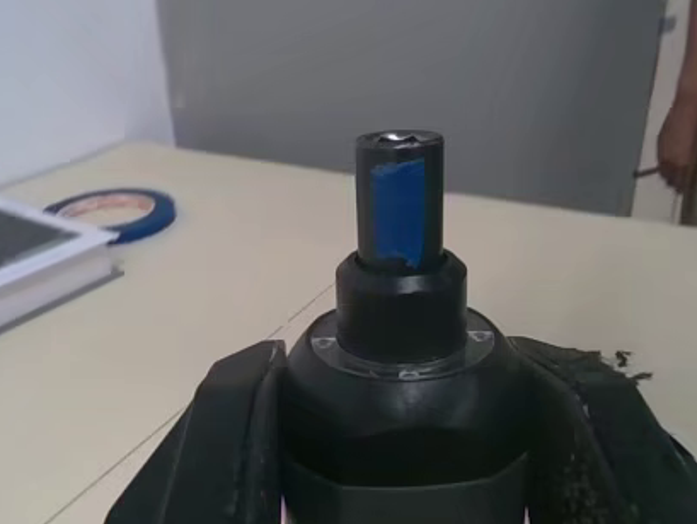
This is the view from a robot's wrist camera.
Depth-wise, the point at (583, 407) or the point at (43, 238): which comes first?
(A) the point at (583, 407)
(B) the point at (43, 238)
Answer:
A
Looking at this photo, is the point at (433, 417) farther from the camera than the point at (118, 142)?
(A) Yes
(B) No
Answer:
B
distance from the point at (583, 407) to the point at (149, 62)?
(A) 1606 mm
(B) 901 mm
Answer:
B
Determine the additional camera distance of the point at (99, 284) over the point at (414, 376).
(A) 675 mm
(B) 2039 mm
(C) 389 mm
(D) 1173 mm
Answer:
C
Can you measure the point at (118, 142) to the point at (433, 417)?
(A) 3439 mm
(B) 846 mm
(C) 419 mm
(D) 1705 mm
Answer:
B
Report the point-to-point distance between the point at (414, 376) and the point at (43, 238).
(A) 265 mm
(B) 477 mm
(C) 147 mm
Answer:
B
